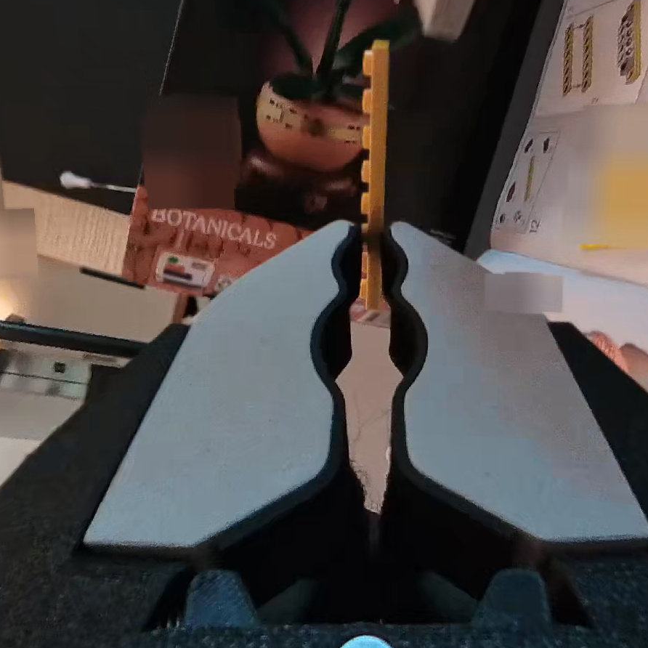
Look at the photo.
Input: How far into the scene is the long yellow plate at x=375, y=168, counting from the camera? [inches] Round it.
Output: about 5 inches
Input: Is it the case that the point at x=318, y=188 lies farther from the camera than the point at x=153, y=486? Return a boolean.
Output: true
Input: the depth at the point at x=633, y=593? [inches] Round it.
Output: about 2 inches
Input: Estimate the distance between the camera and the point at x=172, y=431. [inches] Round it.
Output: about 3 inches
Input: Between the point at x=459, y=24 and the point at x=285, y=176, which is at greater depth?
Output: the point at x=285, y=176
